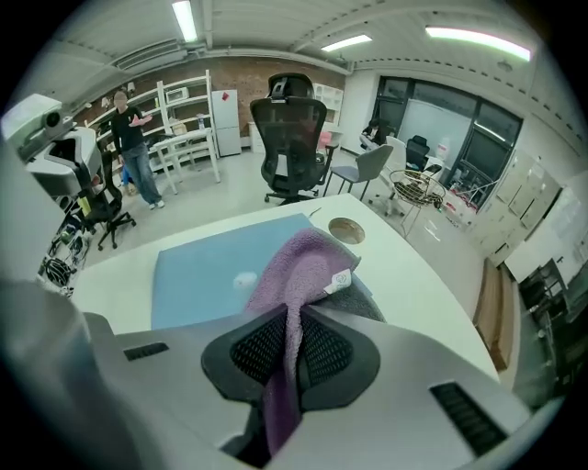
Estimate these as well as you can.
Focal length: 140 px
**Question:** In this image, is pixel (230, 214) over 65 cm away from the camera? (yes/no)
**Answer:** yes

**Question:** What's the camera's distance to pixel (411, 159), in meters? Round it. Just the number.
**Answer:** 2.25

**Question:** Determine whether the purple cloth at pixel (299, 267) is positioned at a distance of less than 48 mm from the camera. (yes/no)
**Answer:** no

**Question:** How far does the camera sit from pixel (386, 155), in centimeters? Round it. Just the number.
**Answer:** 103

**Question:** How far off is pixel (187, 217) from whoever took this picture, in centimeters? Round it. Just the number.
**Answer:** 137

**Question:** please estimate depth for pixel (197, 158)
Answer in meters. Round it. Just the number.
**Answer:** 2.73

